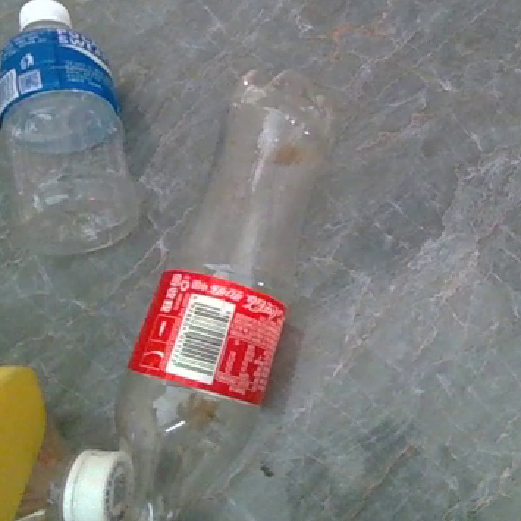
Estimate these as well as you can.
Query: If rows were numbered upward starting from the bottom edge, which of the white cap seen at [99, 486] or the blue-labelled bottle seen at [56, 96] would be in a higher-numbered row?
Result: the blue-labelled bottle
Query: Dragging the blue-labelled bottle seen at [56, 96] to the right in the image: toward the centre or away from the centre?
Result: toward the centre
Query: Treating the picture as a map oriented with south at the top, which is further south: the white cap seen at [99, 486] or the blue-labelled bottle seen at [56, 96]?
Result: the blue-labelled bottle
Query: Would a small leftward shift of the gripper, as seen by the wrist camera, take it toward or away from the white cap seen at [99, 486]?
Result: toward
